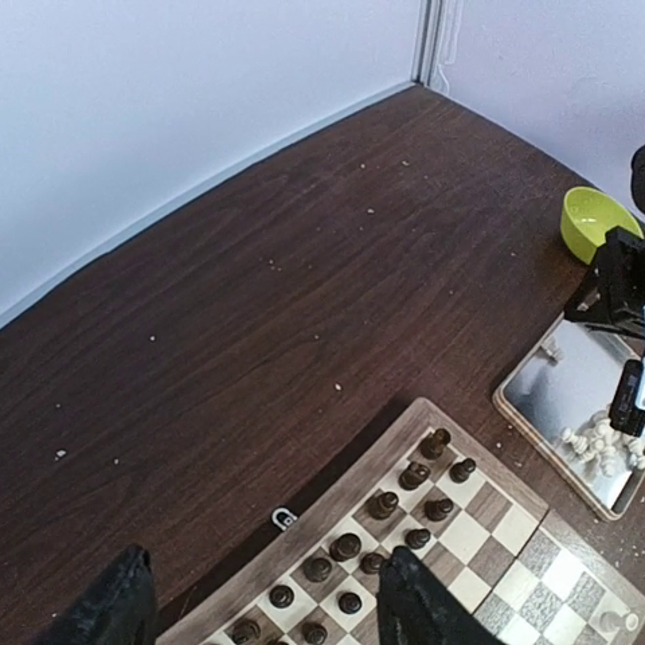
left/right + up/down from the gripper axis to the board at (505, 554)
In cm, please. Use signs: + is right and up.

17.8, -17.3

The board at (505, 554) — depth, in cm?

27.5

